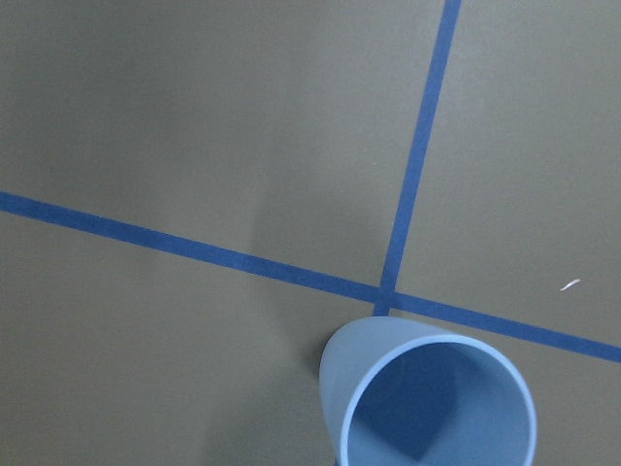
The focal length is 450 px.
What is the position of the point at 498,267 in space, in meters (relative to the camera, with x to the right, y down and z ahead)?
(0.130, 0.022, 0.314)

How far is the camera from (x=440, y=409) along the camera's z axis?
0.25 meters

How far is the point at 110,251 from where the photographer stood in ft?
0.89

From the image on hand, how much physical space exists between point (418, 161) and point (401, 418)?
0.539 feet

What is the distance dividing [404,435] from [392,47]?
0.25 metres

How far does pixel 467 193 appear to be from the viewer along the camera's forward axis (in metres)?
0.31

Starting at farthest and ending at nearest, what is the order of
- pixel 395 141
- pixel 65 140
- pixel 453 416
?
pixel 395 141
pixel 65 140
pixel 453 416

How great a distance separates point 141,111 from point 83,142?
0.04 m

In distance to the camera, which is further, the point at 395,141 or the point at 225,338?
the point at 395,141

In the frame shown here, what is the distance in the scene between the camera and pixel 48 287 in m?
0.26

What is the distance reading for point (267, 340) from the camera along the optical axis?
286 millimetres

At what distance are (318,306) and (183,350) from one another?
8.8cm

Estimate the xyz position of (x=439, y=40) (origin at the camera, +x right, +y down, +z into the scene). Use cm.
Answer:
(8.8, -13.4, 30.9)

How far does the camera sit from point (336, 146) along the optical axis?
295 millimetres

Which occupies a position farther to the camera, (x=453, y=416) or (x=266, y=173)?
(x=266, y=173)

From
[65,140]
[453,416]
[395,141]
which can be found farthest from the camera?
[395,141]

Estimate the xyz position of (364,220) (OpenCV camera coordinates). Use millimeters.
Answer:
(35, -10, 297)

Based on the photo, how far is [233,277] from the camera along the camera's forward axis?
282 mm

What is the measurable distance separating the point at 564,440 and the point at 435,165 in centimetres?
21.8

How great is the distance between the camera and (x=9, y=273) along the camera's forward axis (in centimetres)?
26.1

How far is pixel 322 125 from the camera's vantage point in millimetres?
294

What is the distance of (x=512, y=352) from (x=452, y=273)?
7.2cm
